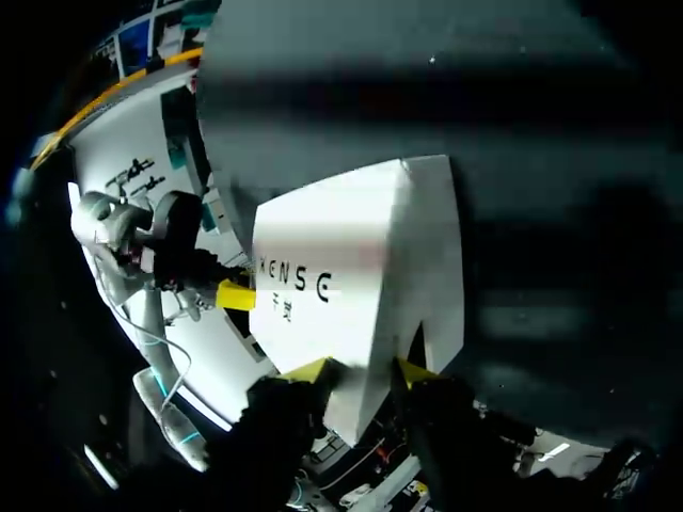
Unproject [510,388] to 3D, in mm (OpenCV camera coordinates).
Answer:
(131, 98, 139)

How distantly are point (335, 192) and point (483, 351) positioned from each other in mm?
154

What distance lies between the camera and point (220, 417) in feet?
8.627

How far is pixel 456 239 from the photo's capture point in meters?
0.114

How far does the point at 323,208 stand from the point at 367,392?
94 mm

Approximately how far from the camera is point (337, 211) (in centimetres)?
10.2

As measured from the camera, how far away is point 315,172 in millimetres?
190

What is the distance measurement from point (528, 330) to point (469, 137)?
119mm

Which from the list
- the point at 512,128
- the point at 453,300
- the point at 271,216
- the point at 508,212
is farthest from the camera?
the point at 271,216

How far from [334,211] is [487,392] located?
20.3cm

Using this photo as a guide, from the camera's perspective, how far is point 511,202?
8.7 centimetres

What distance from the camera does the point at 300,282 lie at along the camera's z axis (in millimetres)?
135

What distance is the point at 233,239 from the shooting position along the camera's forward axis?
265.3cm

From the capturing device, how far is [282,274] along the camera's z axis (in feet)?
0.512

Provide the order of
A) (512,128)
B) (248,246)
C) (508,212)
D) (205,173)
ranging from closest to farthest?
(512,128)
(508,212)
(248,246)
(205,173)

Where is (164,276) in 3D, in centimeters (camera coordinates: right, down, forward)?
(-20.2, 0.3, 17.1)

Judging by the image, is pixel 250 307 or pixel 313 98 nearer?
pixel 313 98

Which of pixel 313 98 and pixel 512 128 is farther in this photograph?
pixel 313 98

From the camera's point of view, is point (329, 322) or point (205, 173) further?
point (205, 173)

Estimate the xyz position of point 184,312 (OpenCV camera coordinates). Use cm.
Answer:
(-127.1, 28.1, 126.7)

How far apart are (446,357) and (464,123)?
0.470 ft

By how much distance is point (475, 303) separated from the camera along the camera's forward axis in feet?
0.442

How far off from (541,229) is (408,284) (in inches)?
2.93
